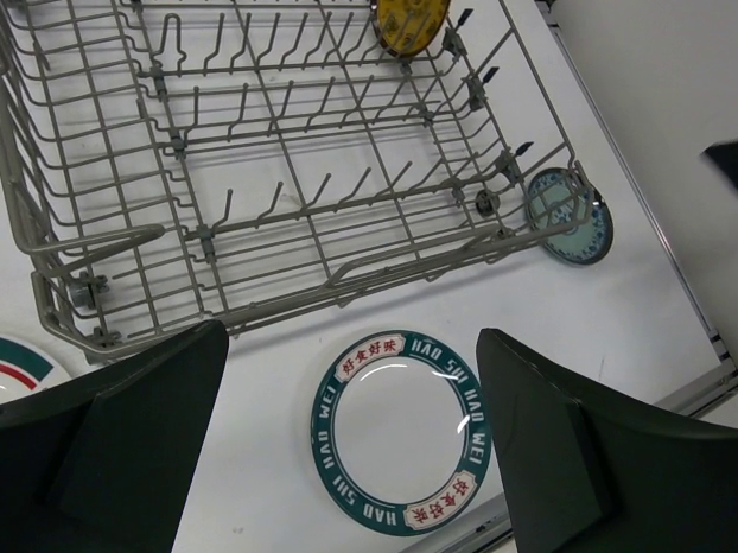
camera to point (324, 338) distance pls 493mm.
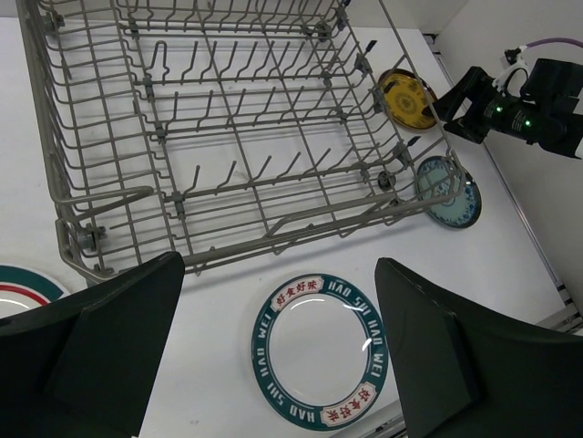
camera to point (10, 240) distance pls 417mm.
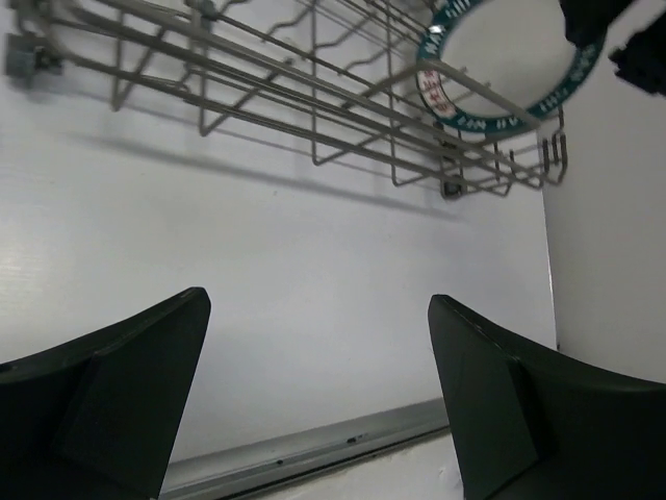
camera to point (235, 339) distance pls 347mm.
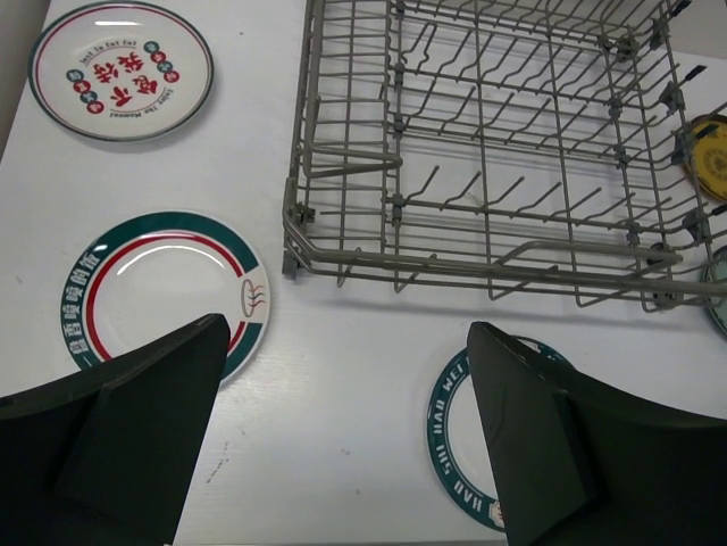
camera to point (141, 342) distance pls 443mm.
